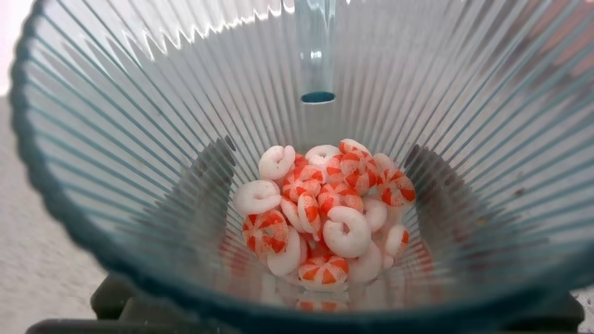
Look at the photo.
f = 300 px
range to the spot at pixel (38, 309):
0.22 meters
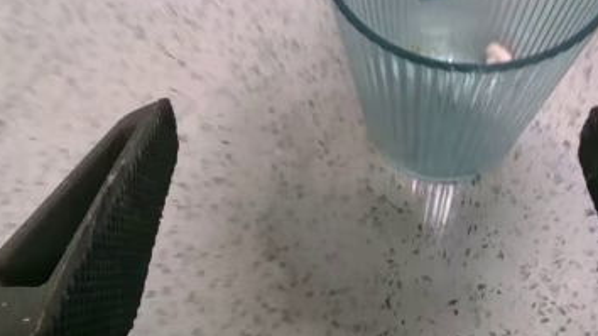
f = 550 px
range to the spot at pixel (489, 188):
0.23 meters
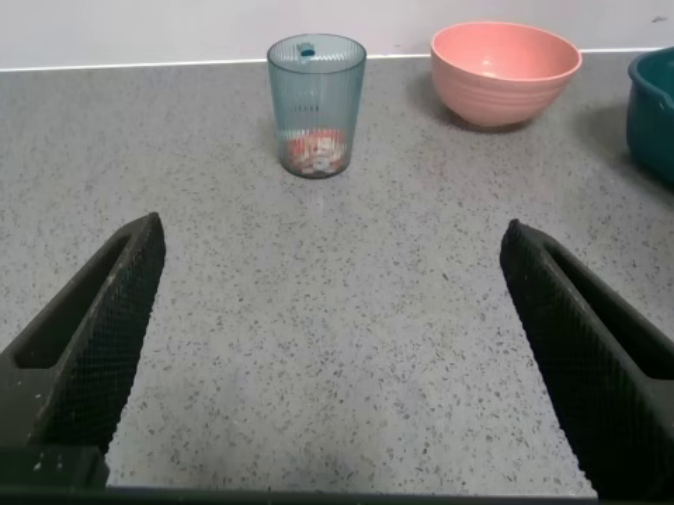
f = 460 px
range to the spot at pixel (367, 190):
0.43 meters
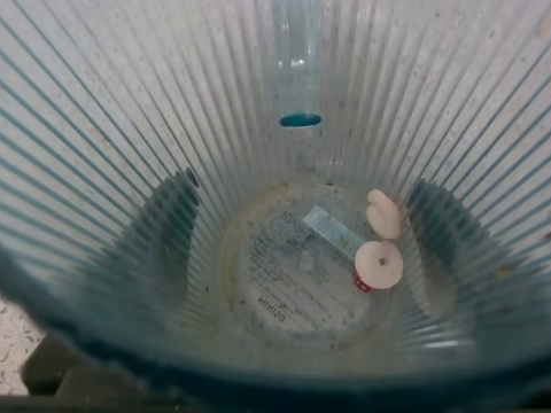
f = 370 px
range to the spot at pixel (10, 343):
0.15 meters
